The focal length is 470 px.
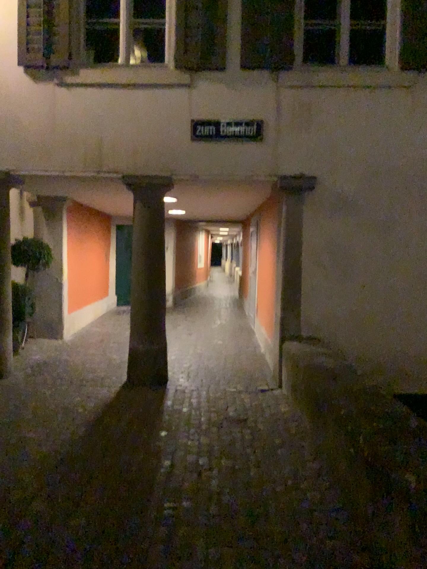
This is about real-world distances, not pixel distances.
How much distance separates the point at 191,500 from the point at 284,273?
8.80 ft

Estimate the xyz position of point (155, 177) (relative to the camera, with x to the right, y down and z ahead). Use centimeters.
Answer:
(-60, -105, 493)

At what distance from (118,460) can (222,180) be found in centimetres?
296

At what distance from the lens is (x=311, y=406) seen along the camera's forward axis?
3.52 meters

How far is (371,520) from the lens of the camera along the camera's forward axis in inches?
96.2

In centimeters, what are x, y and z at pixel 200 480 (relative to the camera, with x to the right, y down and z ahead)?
(-8, 135, 313)

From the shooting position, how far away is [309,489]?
3.06 metres

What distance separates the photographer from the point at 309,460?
135 inches

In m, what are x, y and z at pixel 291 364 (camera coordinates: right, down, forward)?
(0.78, 0.86, 4.67)

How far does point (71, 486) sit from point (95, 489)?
0.17 meters

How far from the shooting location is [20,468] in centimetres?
315

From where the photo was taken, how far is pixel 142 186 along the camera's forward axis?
16.2 ft

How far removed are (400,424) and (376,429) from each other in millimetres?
133

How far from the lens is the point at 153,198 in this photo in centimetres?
496

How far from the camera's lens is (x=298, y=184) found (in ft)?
16.1

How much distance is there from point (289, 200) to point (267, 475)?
279 cm

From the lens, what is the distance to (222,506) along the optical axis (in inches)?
111
